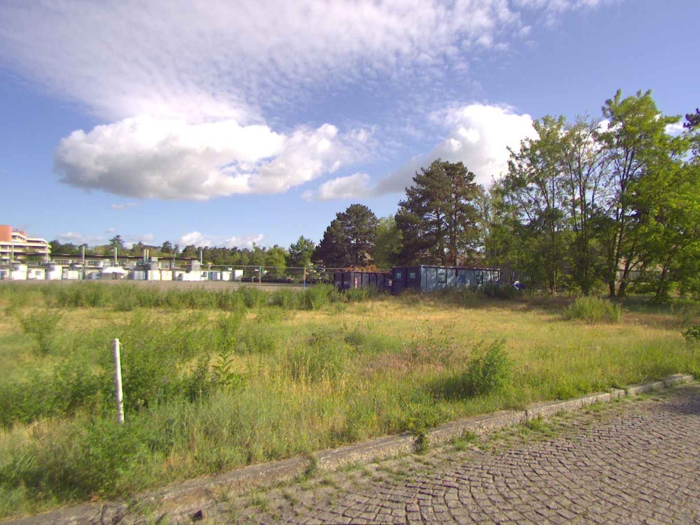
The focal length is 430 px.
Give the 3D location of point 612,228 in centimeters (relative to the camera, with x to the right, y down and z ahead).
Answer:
(1310, -161, 2122)

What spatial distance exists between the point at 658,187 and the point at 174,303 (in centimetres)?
2183

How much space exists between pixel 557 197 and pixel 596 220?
2429mm

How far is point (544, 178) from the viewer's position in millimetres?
22222

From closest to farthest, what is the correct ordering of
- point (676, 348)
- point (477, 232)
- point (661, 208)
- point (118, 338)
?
point (118, 338) < point (676, 348) < point (661, 208) < point (477, 232)

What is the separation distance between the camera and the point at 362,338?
942 cm

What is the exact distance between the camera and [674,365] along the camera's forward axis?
6954 millimetres

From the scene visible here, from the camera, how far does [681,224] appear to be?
18.0 m

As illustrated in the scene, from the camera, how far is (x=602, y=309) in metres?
16.5

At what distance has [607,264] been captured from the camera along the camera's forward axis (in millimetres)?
22039

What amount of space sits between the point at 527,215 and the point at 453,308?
1218 centimetres

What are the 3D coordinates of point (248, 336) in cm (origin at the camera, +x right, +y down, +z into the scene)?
(-182, 128, 779)

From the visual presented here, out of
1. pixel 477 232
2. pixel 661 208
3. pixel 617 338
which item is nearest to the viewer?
pixel 617 338

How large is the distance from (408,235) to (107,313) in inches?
2043

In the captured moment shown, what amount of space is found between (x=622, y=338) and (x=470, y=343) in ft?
11.5

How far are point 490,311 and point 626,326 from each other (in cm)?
498

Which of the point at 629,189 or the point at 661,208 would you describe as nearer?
the point at 629,189

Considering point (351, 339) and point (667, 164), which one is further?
point (667, 164)

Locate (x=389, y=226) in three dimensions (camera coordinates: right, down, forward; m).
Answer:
(7.10, -6.16, 77.86)

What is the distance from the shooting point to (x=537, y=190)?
24669mm

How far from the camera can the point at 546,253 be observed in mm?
21550

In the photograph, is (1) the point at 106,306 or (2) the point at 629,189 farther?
(2) the point at 629,189

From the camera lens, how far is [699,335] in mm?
8704
